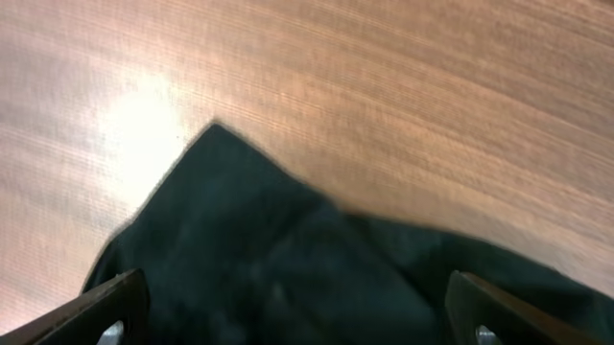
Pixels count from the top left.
if the hand moves 1.6 in straight ahead, does it still fall short of the black fabric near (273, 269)
yes
How far apart sideways are the gripper tips and the black fabric, and in what direction?
0.7 in left
